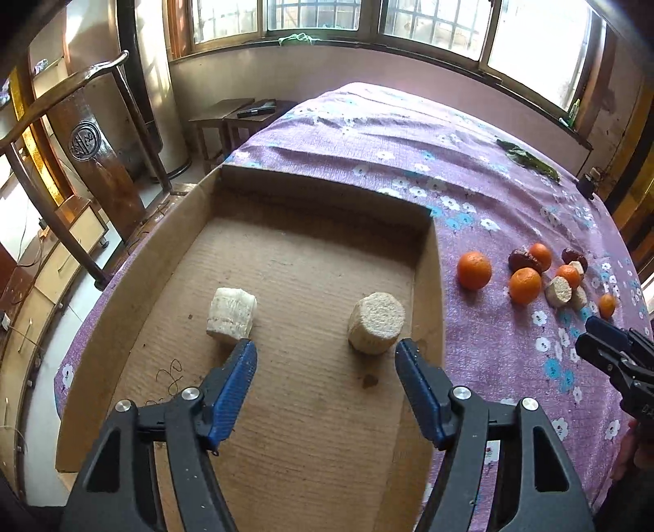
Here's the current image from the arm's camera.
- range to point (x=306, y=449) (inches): 5
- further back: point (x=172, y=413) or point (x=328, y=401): point (x=328, y=401)
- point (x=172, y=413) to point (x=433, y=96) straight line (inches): 56
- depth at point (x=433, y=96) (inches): 37
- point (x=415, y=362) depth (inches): 4
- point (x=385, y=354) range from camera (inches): 6
